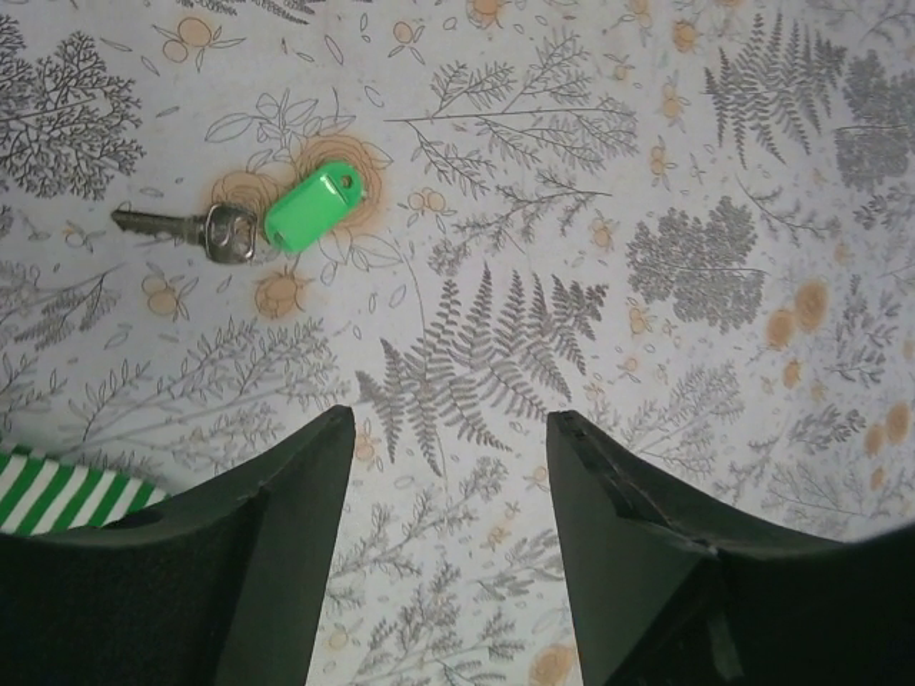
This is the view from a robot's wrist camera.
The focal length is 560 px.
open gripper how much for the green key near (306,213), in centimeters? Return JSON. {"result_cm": 2.2}
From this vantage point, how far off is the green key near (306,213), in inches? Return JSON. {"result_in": 9.3}
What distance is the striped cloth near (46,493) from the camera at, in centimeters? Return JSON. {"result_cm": 19.4}
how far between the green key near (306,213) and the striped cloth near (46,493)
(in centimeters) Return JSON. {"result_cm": 14.2}
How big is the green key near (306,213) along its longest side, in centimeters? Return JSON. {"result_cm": 4.9}
